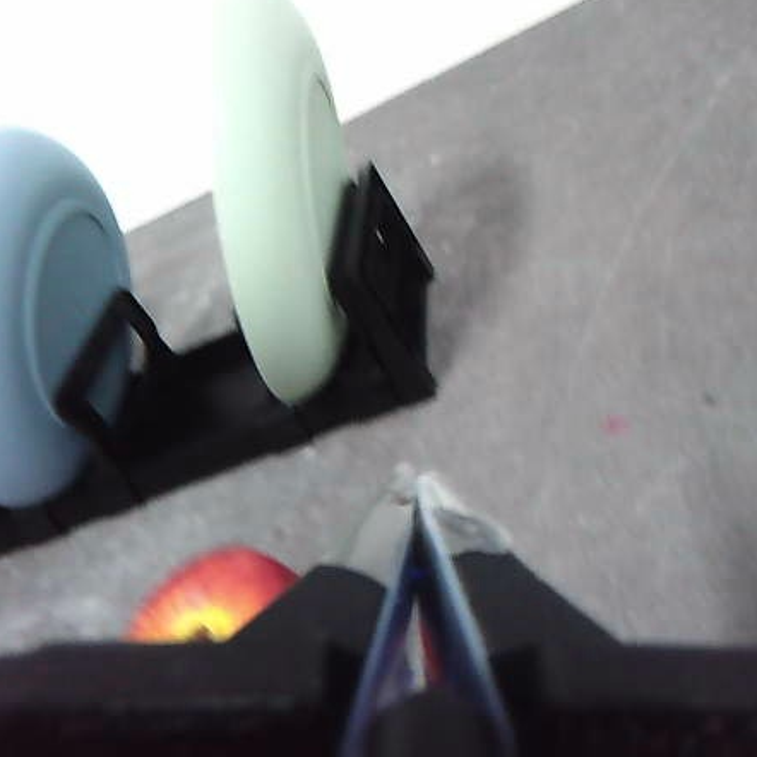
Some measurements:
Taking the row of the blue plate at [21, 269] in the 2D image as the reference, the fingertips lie below it.
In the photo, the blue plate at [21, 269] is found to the left of the gripper.
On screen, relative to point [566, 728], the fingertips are higher.
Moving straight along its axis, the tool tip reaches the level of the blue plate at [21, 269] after 22.9 centimetres.
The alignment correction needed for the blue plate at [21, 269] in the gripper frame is 18.1 centimetres left and 2.5 centimetres down.
